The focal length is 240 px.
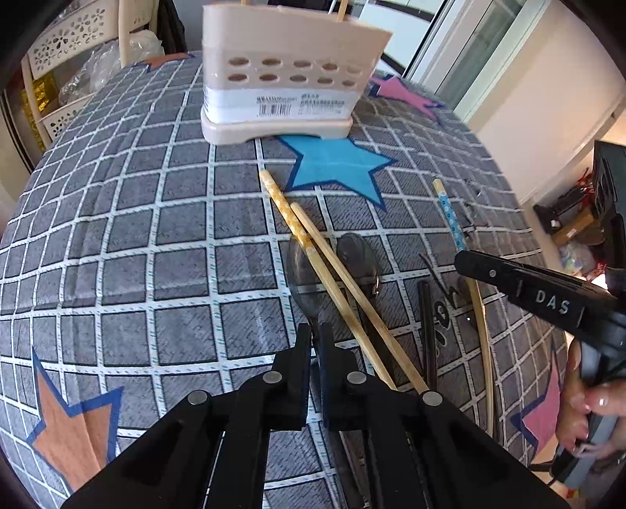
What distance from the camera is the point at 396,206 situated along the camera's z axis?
0.680 feet

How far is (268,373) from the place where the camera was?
7.6cm

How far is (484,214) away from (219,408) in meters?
0.331

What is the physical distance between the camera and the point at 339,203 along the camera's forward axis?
19.0 cm

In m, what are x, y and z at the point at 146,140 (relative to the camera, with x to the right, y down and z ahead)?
(-0.171, -0.129, 0.174)

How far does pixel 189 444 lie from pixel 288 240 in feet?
0.453

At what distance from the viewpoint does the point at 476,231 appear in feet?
0.748

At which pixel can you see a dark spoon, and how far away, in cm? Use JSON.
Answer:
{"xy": [358, 259], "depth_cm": 17.2}

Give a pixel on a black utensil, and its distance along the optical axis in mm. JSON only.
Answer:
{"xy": [429, 325], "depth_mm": 163}

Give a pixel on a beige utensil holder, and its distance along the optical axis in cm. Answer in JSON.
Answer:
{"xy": [282, 86], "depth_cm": 15.6}

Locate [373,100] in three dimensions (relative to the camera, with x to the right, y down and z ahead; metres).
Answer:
(0.092, -0.267, 0.309)

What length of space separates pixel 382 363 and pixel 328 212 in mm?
117

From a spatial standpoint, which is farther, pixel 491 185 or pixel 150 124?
pixel 491 185

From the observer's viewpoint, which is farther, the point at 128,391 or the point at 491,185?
the point at 491,185

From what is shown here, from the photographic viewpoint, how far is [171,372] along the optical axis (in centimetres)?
11.1

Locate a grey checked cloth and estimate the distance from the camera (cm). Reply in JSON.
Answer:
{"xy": [157, 255], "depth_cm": 13.6}

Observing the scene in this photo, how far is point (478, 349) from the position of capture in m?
0.166

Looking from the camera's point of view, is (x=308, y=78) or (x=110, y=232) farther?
(x=308, y=78)

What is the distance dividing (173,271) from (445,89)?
738mm

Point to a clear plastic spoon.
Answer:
[303,274]

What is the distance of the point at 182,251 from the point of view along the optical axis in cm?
14.2

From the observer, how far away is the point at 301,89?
0.164 meters
